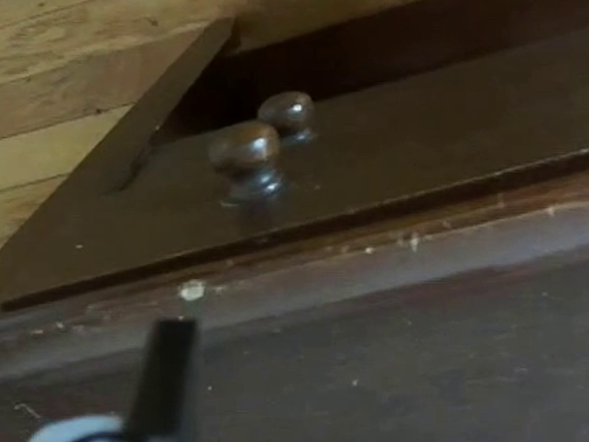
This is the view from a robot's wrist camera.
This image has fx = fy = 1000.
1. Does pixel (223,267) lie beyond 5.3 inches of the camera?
Yes
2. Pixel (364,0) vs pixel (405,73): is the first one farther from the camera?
Yes
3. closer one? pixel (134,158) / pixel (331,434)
Pixel (331,434)
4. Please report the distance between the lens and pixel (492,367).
12.1 inches
